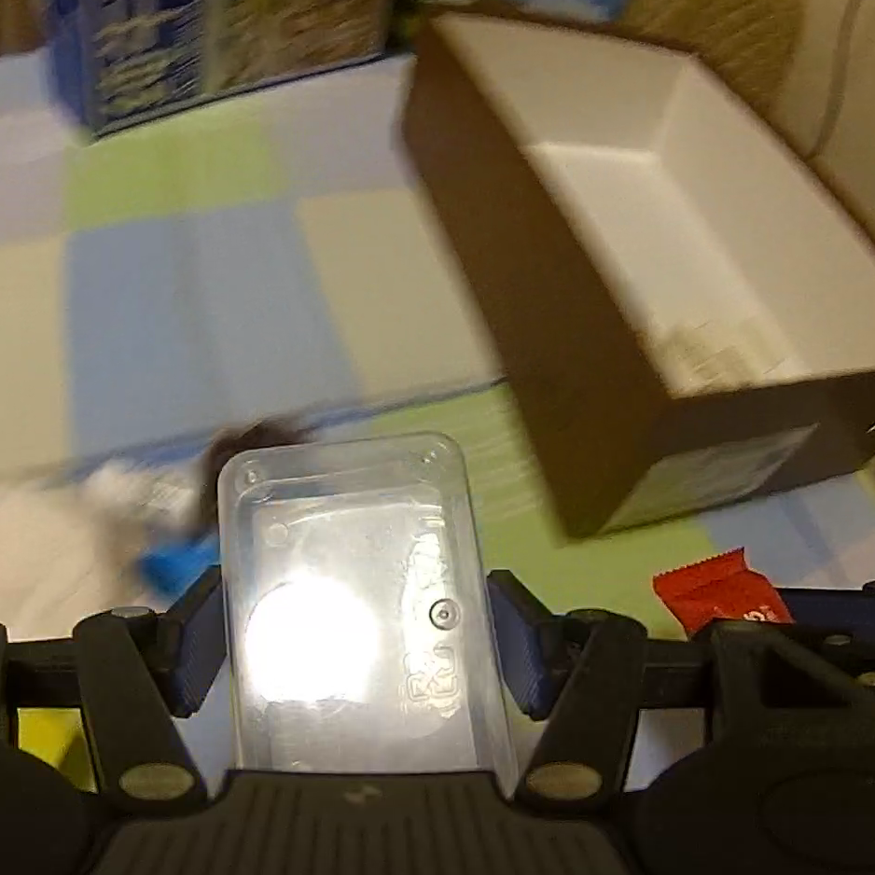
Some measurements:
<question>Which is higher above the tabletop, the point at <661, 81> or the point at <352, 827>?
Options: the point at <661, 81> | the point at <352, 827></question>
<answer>the point at <352, 827></answer>
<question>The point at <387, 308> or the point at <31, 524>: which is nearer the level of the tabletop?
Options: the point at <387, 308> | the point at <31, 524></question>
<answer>the point at <387, 308></answer>
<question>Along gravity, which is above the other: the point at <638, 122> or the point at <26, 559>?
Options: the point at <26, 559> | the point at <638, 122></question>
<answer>the point at <26, 559></answer>
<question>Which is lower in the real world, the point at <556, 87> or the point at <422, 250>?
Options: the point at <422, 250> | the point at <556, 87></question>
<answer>the point at <422, 250></answer>
